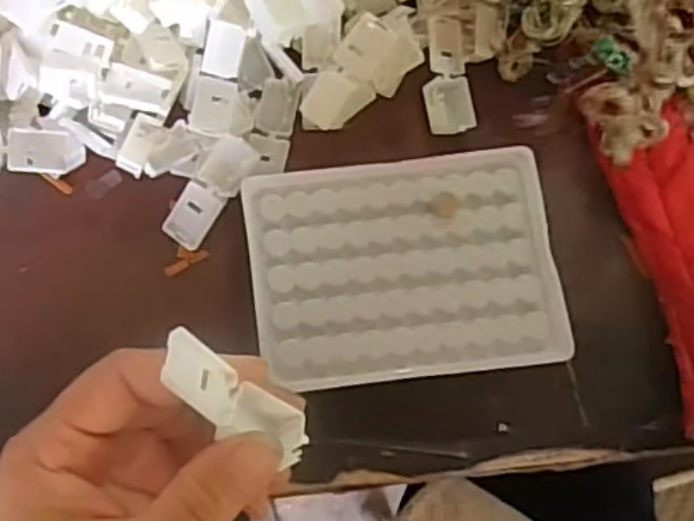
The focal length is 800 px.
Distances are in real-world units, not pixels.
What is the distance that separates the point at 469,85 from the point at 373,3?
61 mm

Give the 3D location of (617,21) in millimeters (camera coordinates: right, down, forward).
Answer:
(124, -111, 384)

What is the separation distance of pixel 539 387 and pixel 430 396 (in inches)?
1.92

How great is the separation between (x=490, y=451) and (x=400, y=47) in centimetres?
18.4

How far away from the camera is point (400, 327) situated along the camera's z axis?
13.67 inches

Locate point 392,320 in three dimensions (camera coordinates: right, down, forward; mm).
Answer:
(18, 25, 347)

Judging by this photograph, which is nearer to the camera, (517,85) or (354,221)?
(354,221)

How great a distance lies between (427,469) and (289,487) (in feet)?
0.201

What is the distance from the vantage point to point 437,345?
349mm

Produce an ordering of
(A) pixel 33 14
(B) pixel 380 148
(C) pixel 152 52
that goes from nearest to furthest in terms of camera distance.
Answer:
(A) pixel 33 14, (C) pixel 152 52, (B) pixel 380 148

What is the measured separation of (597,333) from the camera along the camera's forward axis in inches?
15.04

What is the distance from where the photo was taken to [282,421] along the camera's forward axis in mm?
255

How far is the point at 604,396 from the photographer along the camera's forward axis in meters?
0.375

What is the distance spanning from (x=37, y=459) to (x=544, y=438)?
0.736ft

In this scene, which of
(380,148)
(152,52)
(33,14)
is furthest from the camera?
(380,148)

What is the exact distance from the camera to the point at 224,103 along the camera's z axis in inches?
14.26

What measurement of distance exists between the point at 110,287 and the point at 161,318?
2.8 cm

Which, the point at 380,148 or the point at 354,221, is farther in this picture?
the point at 380,148

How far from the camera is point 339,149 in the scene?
38.5 cm

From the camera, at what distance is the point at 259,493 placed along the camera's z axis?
23.5cm

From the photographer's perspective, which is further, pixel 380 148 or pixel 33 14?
pixel 380 148

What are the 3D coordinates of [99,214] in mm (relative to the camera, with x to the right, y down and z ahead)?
(-118, -22, 367)

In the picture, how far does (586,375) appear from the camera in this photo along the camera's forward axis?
0.377 m
